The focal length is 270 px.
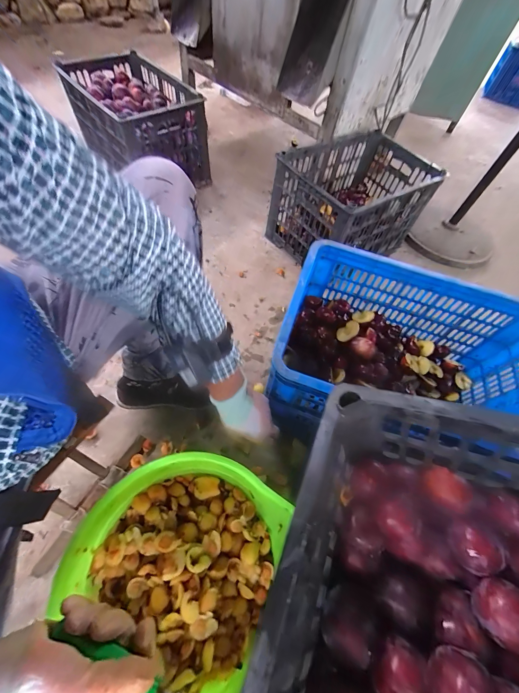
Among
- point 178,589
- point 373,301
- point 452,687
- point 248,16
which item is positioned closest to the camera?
point 452,687

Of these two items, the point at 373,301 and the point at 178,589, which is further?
the point at 373,301

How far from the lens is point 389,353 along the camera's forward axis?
66.0cm

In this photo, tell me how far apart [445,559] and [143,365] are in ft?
1.740

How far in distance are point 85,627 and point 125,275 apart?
32.5 cm

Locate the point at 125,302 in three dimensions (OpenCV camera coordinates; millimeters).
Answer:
(-151, -50, 305)

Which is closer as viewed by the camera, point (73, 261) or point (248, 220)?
point (73, 261)

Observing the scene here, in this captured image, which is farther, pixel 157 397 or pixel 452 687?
pixel 157 397

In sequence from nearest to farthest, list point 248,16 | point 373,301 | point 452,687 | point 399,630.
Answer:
point 452,687 → point 399,630 → point 373,301 → point 248,16

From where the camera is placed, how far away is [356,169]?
3.575 ft

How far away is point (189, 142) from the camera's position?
1.020 m

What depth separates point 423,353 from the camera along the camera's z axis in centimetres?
69.7

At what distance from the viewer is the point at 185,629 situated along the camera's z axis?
1.080 ft

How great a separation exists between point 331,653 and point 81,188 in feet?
1.535

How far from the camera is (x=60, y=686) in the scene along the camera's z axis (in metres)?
0.198

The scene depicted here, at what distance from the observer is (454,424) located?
236mm

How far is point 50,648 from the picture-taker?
0.714 feet

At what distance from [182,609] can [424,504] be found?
0.322m

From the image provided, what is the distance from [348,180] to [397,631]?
4.302ft

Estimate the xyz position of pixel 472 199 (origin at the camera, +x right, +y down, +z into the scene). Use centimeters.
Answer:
(84.4, -57.9, 106.4)

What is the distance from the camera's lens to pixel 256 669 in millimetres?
176

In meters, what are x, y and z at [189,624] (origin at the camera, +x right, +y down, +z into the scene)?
(-0.086, 0.341, 0.330)

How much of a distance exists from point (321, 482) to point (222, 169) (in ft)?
4.513
